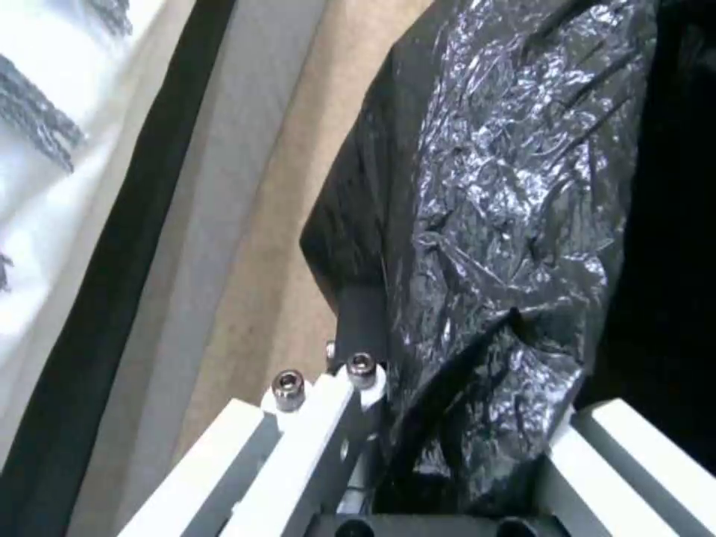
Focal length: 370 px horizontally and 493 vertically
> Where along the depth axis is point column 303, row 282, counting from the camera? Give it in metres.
0.519 metres
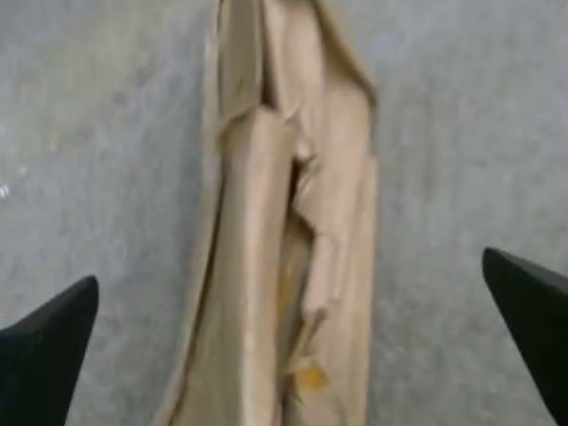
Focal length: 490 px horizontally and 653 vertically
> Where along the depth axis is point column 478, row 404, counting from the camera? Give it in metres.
0.163 metres
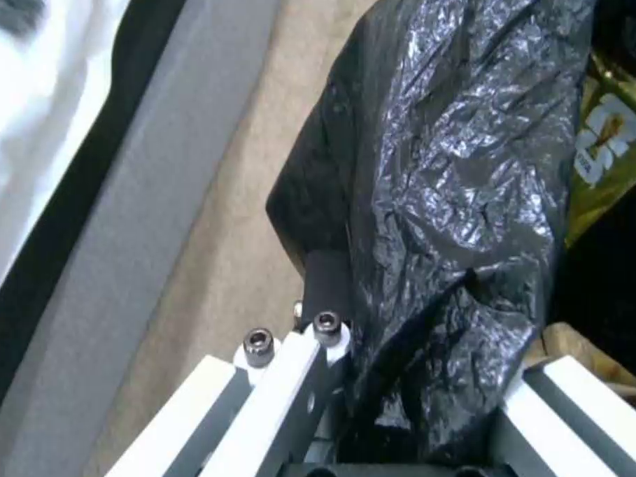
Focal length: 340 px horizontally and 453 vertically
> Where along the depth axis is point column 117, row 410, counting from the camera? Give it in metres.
0.483 metres
